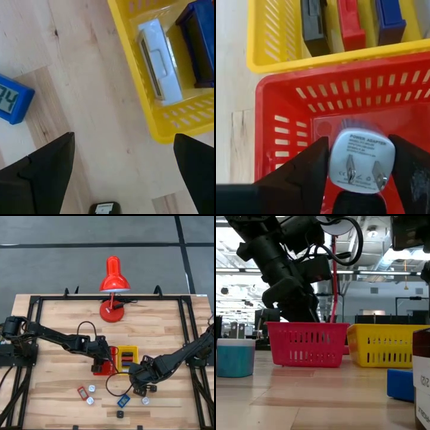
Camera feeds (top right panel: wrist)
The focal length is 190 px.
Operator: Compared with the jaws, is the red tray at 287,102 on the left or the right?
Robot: Left
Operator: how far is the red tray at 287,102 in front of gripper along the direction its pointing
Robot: About 2.0 cm
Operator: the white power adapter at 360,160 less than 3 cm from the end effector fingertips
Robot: Yes
